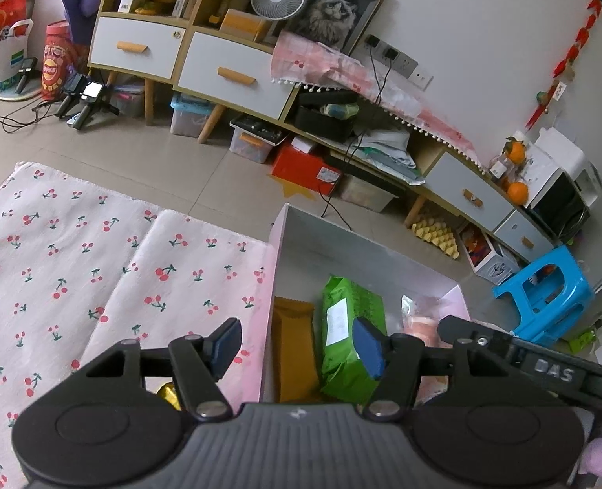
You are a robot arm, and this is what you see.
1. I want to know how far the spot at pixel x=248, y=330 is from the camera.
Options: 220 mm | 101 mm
220 mm
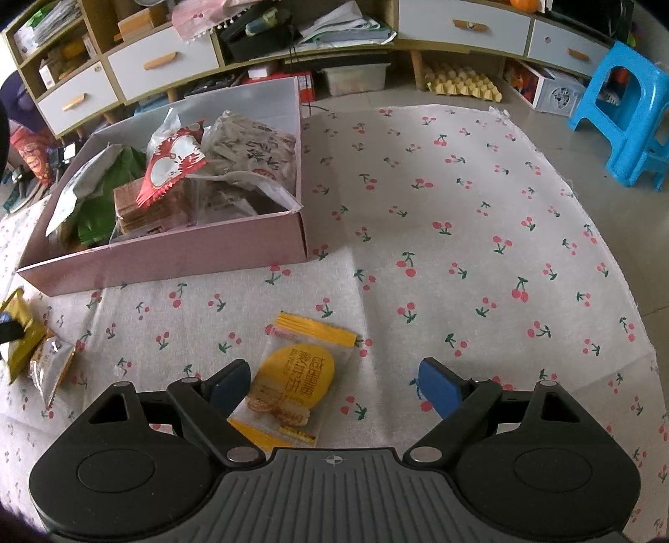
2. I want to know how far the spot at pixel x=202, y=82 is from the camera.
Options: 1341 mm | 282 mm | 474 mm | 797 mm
797 mm
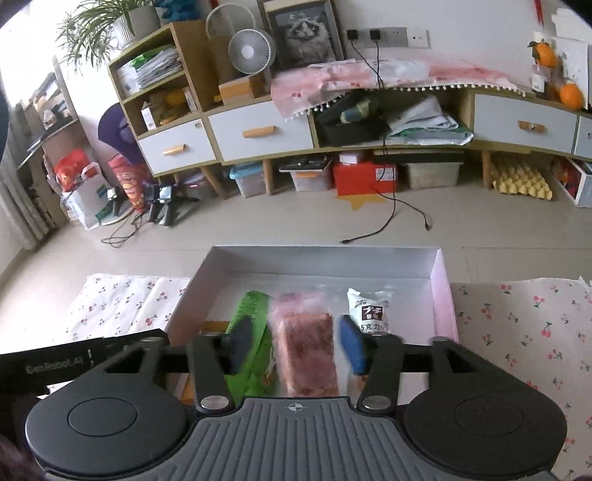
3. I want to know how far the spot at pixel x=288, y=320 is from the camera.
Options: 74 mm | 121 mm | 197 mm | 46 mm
121 mm
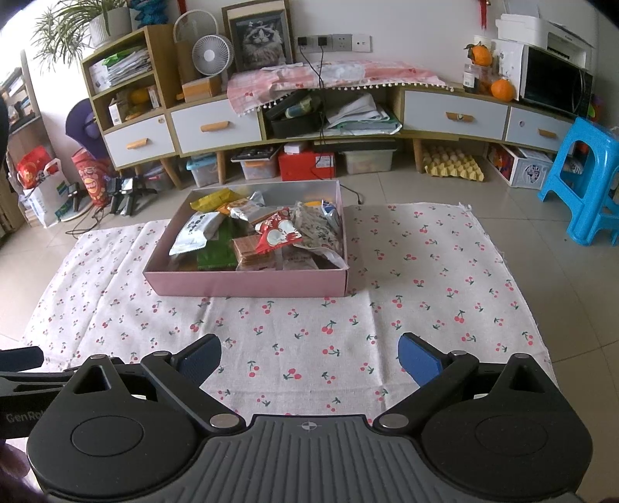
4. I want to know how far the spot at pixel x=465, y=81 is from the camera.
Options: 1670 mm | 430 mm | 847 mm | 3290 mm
847 mm
